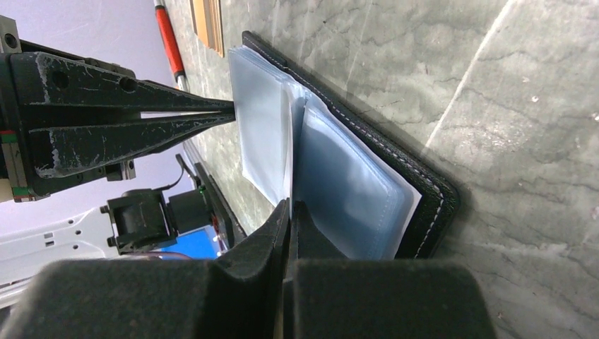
**Which is closer to the camera if you compare pixel (109, 224) and pixel (234, 157)?**
pixel (234, 157)

**Find the depth of pixel (528, 318). [centimetres]**
7.4 centimetres

**What is the distance between the camera and pixel (367, 110) in centimetres?**
10.8 centimetres

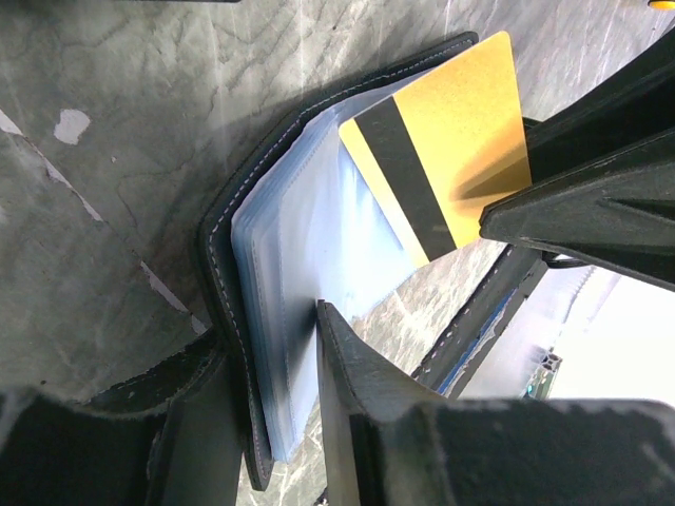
**Which is closer to the camera if you compare pixel (484, 28) and pixel (336, 51)?**
pixel (336, 51)

**Find the depth of pixel (673, 84). [centimetres]**
15.3 centimetres

**What is the distance between the camera and pixel (564, 190) in centimetres?**
14.7 centimetres

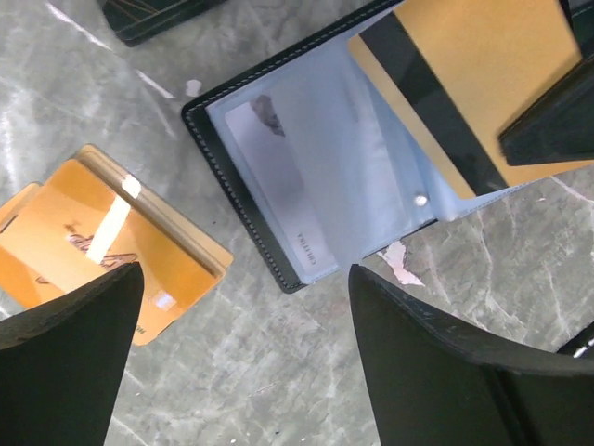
**Which is closer to the camera if you compare pixel (590, 28) and pixel (488, 426)?**
pixel (488, 426)

**Find the depth of pixel (452, 410). [centimetres]**
7.4 centimetres

**What is the distance between the camera and pixel (239, 162) in centimetres?**
17.9 centimetres

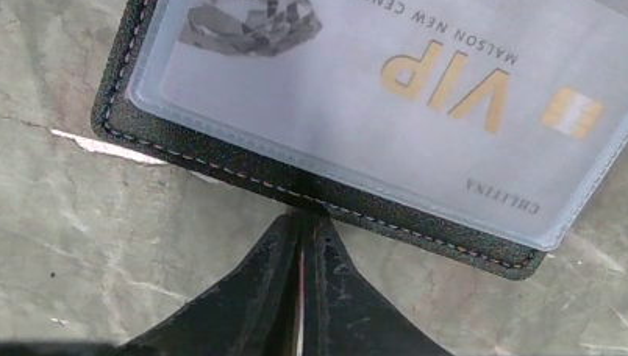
**Which is closer to the camera if you compare pixel (94, 325) and pixel (458, 88)?**
pixel (458, 88)

**Find the depth of pixel (547, 100). [centimetres]**
12.8 centimetres

**What is the distance between the camera and pixel (302, 11) in centimetres?**
11.6 centimetres

